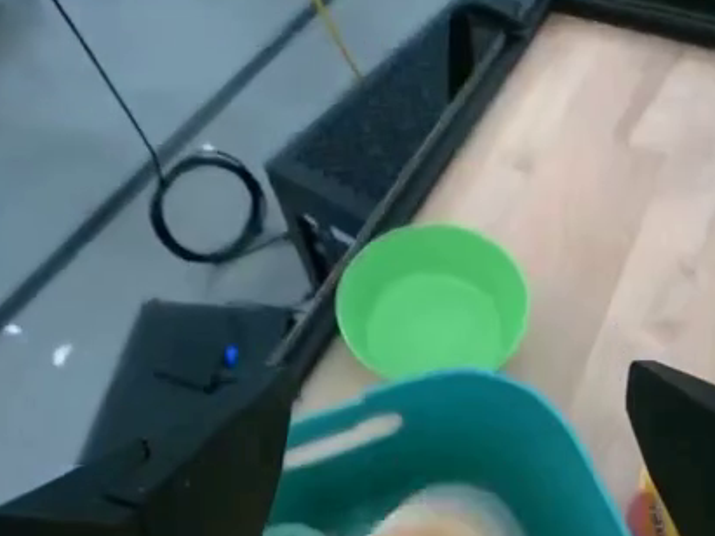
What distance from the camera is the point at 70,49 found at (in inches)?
86.39

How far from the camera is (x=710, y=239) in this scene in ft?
1.301

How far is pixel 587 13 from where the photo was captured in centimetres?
55.4

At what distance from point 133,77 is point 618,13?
6.182 ft

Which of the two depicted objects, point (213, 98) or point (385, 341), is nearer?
point (385, 341)

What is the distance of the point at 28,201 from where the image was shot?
1.760 metres

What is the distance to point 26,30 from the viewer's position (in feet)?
7.558

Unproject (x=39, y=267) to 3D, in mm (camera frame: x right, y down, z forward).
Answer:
(-866, -1, 1608)

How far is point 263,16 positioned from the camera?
2172 millimetres

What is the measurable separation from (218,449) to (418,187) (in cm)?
38.0

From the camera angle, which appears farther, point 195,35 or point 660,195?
point 195,35

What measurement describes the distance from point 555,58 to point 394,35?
63.39 inches

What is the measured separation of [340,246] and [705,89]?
578 millimetres

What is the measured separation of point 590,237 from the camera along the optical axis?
412 mm

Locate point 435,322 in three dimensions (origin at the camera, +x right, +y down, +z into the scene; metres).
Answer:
(0.055, 0.038, 0.385)

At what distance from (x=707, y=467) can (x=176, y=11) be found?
2.525 metres

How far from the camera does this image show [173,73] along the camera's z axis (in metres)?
2.034

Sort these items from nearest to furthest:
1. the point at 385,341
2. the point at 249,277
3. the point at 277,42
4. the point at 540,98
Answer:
the point at 385,341 < the point at 540,98 < the point at 249,277 < the point at 277,42

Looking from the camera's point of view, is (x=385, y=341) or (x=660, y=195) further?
(x=660, y=195)

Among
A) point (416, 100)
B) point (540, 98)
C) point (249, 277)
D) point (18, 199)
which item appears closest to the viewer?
point (540, 98)

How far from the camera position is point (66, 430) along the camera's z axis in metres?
1.320

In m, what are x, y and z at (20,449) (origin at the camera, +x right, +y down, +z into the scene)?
(-0.754, 0.409, 1.309)

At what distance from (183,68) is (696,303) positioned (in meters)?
2.010
